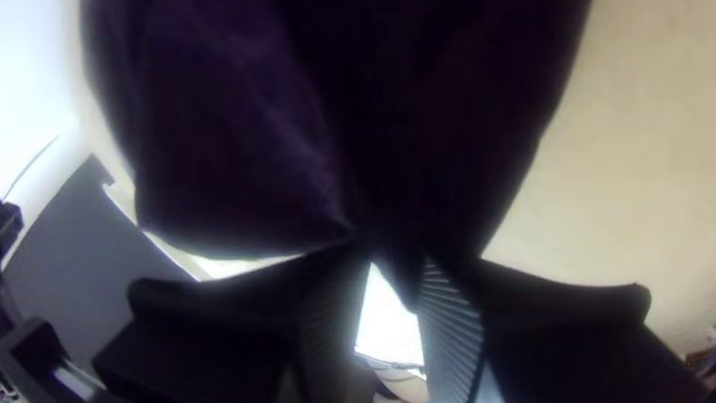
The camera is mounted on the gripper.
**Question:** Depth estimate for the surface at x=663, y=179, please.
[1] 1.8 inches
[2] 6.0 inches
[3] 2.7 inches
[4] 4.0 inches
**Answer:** [4] 4.0 inches

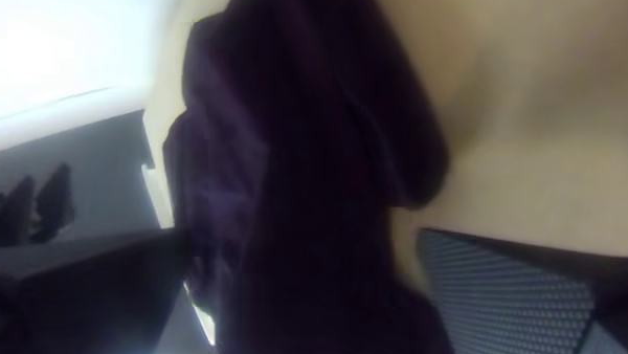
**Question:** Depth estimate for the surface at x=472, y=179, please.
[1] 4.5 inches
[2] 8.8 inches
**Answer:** [1] 4.5 inches

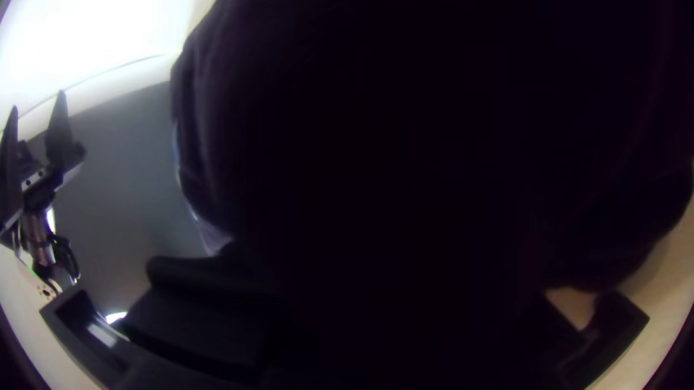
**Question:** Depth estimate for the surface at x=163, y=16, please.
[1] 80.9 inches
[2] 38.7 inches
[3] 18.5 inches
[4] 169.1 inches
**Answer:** [3] 18.5 inches

